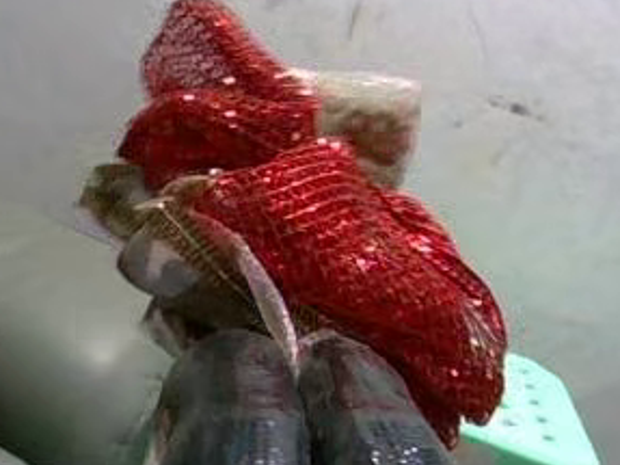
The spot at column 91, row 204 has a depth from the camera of 4.9 in.
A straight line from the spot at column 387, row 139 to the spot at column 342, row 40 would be 38.6 in long.
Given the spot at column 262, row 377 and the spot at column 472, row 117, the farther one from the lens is the spot at column 472, row 117.
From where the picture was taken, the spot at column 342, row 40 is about 43.2 in away.
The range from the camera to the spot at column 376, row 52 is 42.8 in.
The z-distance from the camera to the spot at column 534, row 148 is 41.1 in.
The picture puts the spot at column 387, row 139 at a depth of 5.6 in.
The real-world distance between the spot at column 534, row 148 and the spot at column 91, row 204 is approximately 38.1 in.
